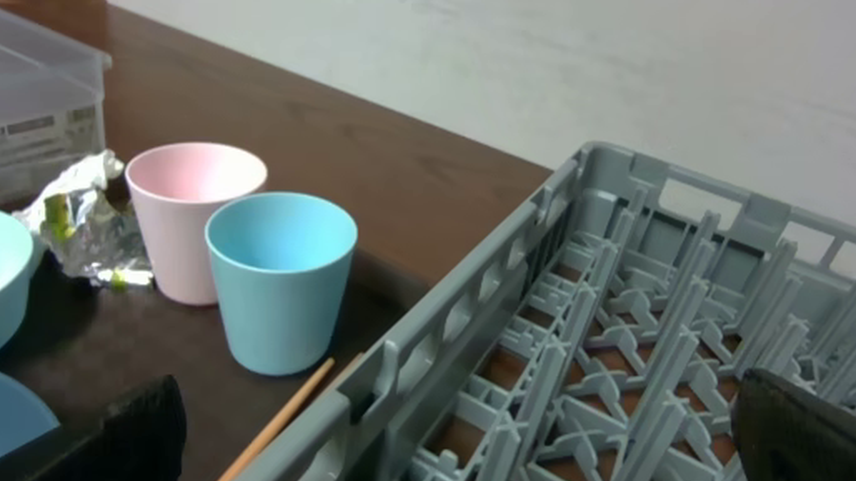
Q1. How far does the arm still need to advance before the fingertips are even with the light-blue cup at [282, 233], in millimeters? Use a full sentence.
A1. For the fingertips to be even with the light-blue cup at [282, 233], the arm must advance 212 millimeters.

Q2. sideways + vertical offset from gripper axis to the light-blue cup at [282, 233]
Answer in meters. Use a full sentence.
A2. The alignment correction needed for the light-blue cup at [282, 233] in the end effector's frame is 0.105 meters left and 0.068 meters down.

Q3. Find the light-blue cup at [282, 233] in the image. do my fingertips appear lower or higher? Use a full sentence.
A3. The fingertips are lower in the image.

